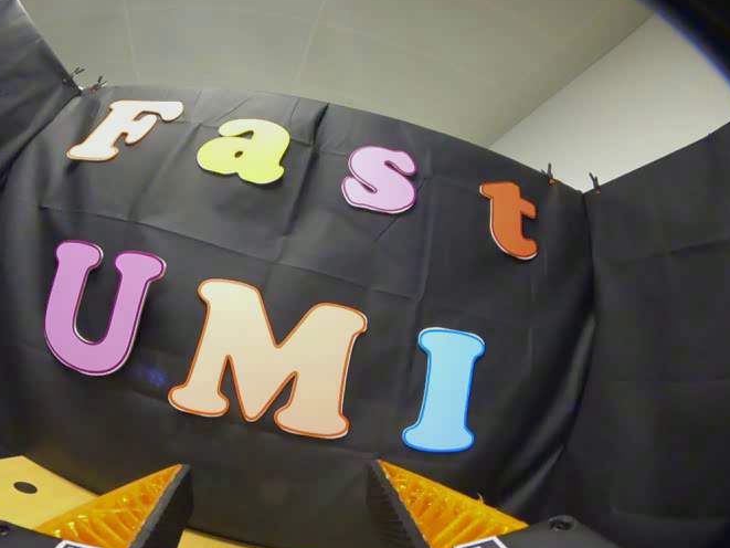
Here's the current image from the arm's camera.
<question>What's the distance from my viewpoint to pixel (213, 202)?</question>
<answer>Depth: 77.4 cm.</answer>
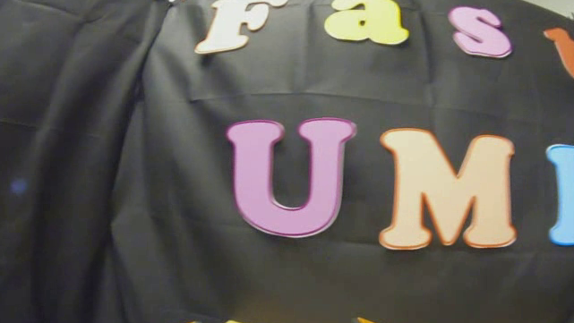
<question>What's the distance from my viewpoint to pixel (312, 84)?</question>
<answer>Depth: 69.1 cm.</answer>
